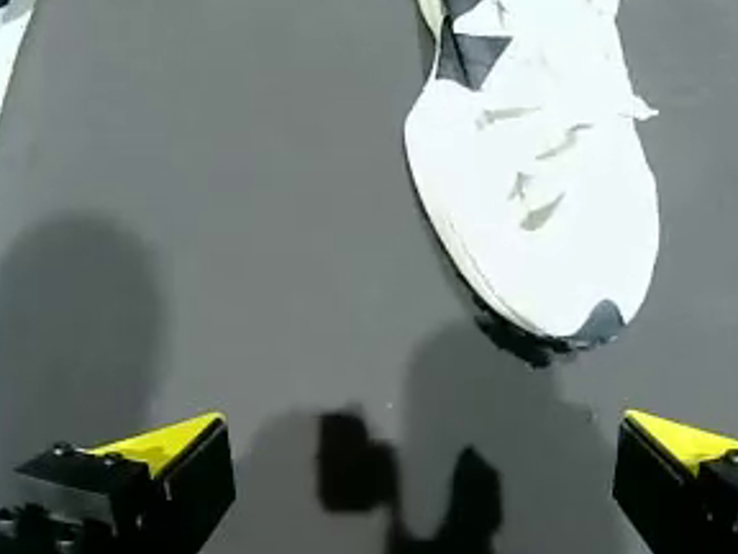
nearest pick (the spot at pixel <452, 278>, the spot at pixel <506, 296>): spot at pixel <506, 296>
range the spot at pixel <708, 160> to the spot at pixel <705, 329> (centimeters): 10.7
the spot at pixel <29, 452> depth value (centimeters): 25.0
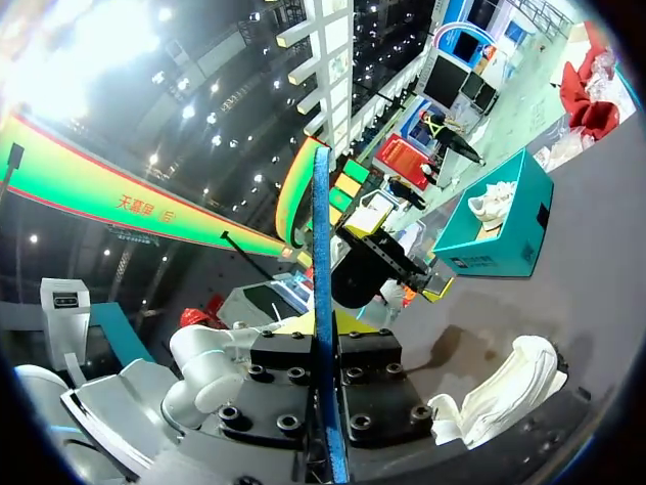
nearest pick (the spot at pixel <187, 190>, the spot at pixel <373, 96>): spot at pixel <187, 190>
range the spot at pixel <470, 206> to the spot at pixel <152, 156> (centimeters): 615.6
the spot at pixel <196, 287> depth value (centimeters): 705.1
